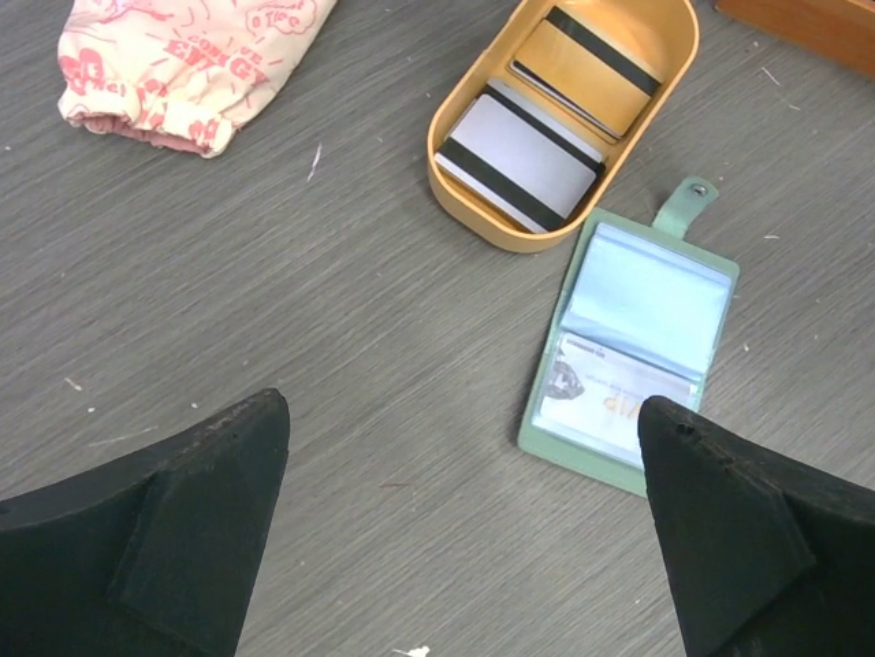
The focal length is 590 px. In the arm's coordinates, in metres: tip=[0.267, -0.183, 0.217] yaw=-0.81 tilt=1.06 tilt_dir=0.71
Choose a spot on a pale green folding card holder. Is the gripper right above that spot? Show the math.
Pale green folding card holder: at (610, 468)
Where the gripper would land: (431, 424)
Error right in the image ≈ 0.104 m
Error up in the image ≈ -0.024 m
Image right, in the arm's axes = (cos(yaw), sin(yaw)) = (cos(-0.81), sin(-0.81)) = (0.689, -0.724)
Image up, in the arm's axes = (-sin(yaw), cos(yaw)) = (0.724, 0.689)
Move = error right * image right + error up * image up = 0.104 * (0.689, -0.724) + (-0.024) * (0.724, 0.689) = (0.054, -0.092) m
New position = tip + move = (0.267, -0.183) + (0.054, -0.092) = (0.321, -0.275) m
Length of the move = sqrt(0.054^2 + (-0.092)^2) = 0.107 m
Lined up (within 0.02 m)? 0.107 >= 0.02, so no
